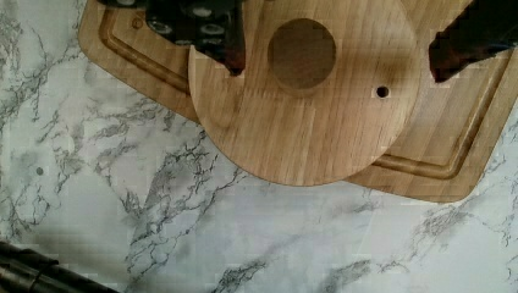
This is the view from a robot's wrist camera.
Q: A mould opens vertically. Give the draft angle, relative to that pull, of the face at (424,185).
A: 88°
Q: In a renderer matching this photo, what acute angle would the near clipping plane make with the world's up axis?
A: 82°
